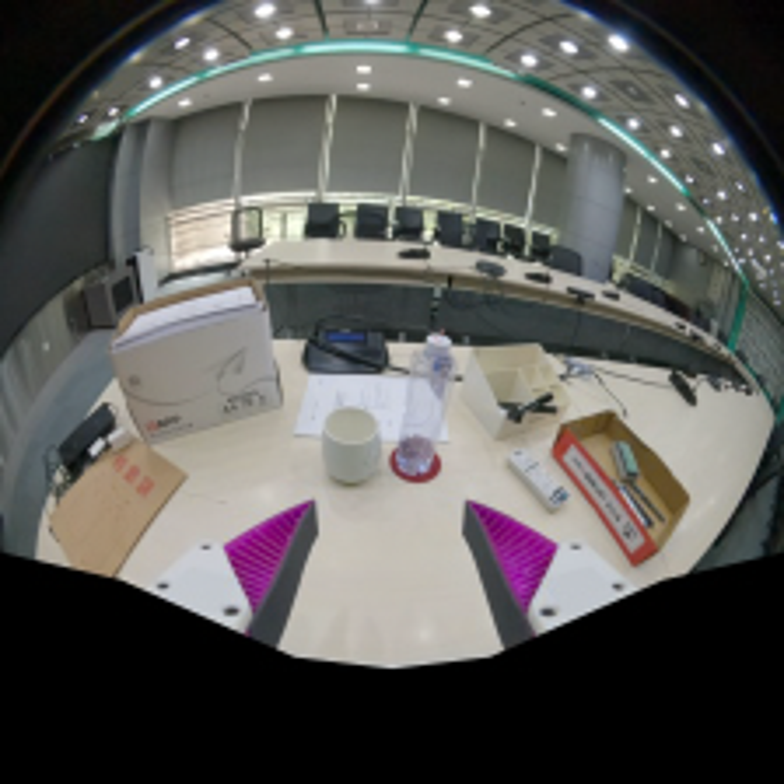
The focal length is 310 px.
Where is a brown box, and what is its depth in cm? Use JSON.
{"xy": [624, 526], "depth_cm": 37.6}
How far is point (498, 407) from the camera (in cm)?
56.4
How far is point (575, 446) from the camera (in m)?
0.50
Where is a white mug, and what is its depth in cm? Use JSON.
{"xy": [362, 453], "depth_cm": 42.6}
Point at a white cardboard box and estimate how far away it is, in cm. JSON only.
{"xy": [194, 362], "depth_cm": 43.4}
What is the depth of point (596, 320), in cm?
216.2
